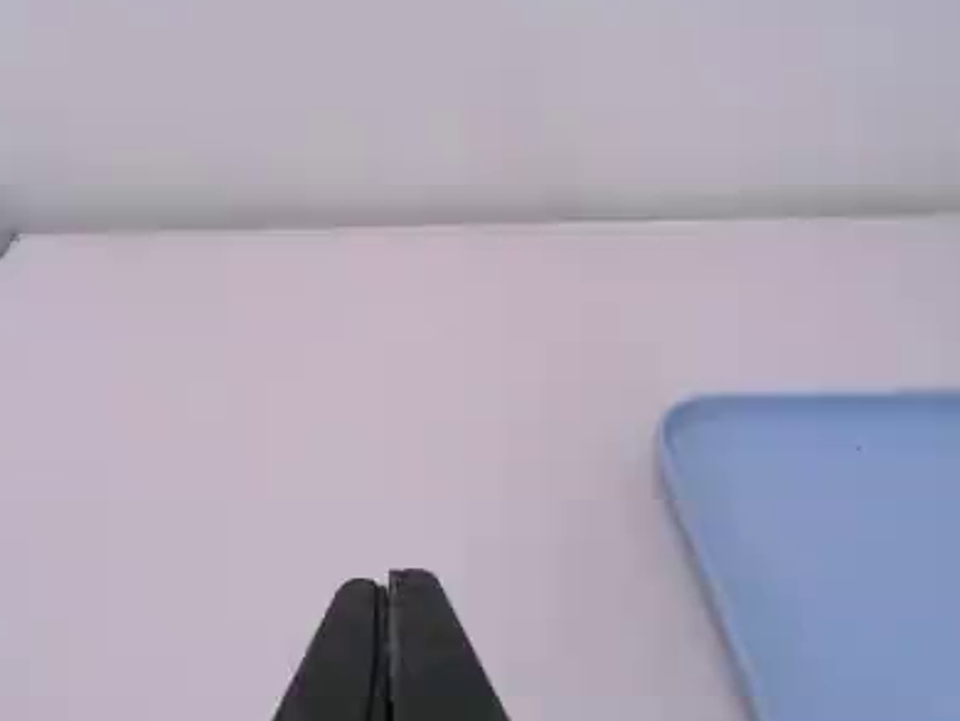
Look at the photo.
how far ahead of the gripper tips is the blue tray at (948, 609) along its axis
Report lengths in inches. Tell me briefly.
Approximately 6.9 in.
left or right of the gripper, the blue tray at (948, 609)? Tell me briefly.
It's right for the blue tray at (948, 609).
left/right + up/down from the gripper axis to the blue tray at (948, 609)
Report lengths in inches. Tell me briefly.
Shift 7.5 in to the right and 6.8 in down.
